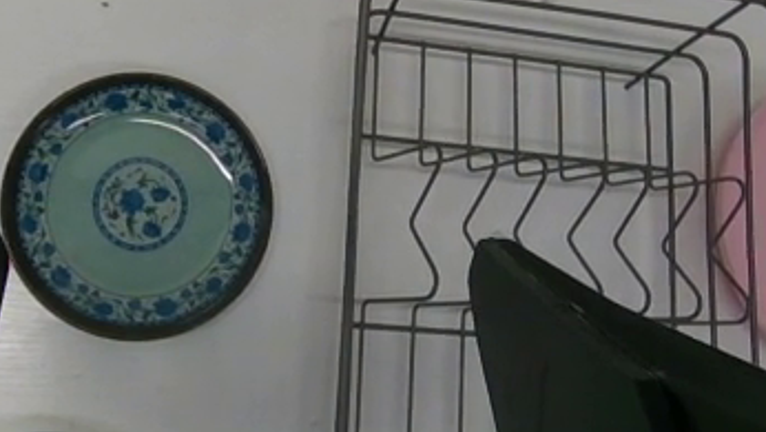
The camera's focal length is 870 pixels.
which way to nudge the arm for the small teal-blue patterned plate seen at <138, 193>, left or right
left

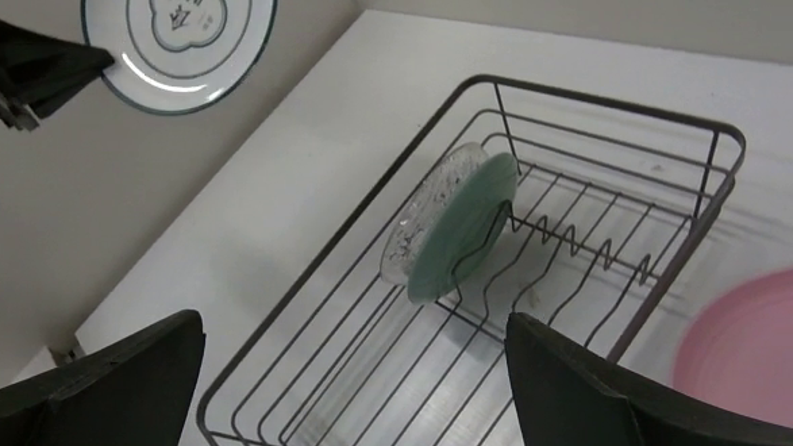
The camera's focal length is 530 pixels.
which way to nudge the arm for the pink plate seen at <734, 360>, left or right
right

